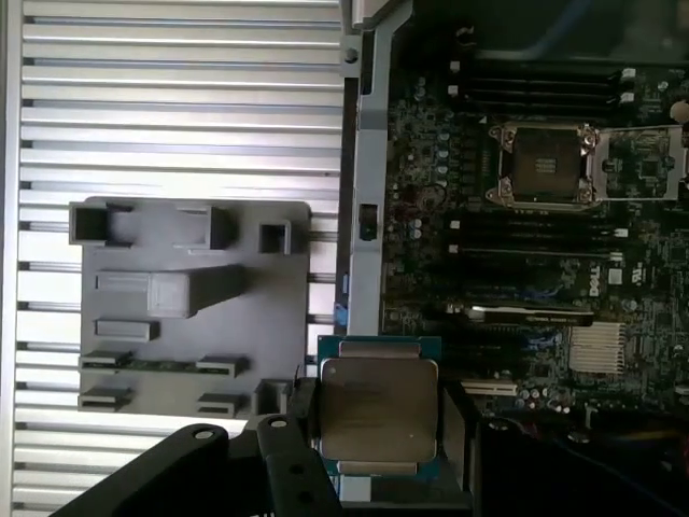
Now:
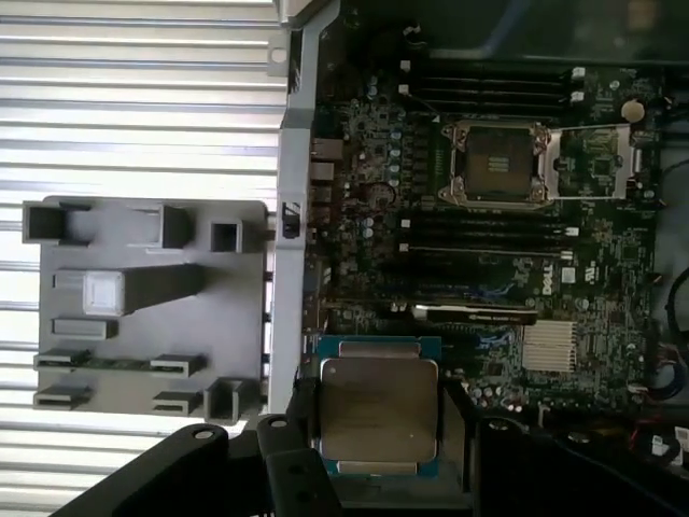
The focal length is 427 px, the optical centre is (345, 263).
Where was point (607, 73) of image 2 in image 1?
[656, 74]
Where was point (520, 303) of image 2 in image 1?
[569, 304]
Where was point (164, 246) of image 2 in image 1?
[211, 247]
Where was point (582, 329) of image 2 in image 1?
[629, 330]
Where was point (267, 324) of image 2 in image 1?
[311, 325]
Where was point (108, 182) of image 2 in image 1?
[150, 183]
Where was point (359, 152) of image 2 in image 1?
[406, 153]
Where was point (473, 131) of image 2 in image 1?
[520, 133]
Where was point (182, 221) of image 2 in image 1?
[225, 222]
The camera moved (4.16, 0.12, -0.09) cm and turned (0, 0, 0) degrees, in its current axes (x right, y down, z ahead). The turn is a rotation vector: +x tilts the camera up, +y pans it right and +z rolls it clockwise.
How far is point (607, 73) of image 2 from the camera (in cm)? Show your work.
Same point in image 1: (656, 74)
Lens distortion: small
With the camera's turn undone = (656, 74) rotated by (0, 0, 0) degrees = (656, 74)
Shift in x = 656 - 607 = 49 px
Pixels from centre = 656 - 345 = 311 px
Depth = (focal length * move right - pixels from centre * move ahead) / shift = (427 * 4.16 - 311 * (-0.09)) / 49 = (1776.32 - (-27.99)) / 49 = 1804.31 / 49 = 36.8 cm
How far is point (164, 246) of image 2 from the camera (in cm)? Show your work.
Same point in image 1: (211, 247)
Lens distortion: small
With the camera's turn undone = (211, 247) rotated by (0, 0, 0) degrees = (211, 247)
Shift in x = 211 - 164 = 47 px
Pixels from centre = 211 - 345 = -134 px
Depth = (focal length * move right - pixels from centre * move ahead) / shift = (427 * 4.16 - (-134) * (-0.09)) / 47 = (1776.32 - 12.06) / 47 = 1764.26 / 47 = 37.5 cm
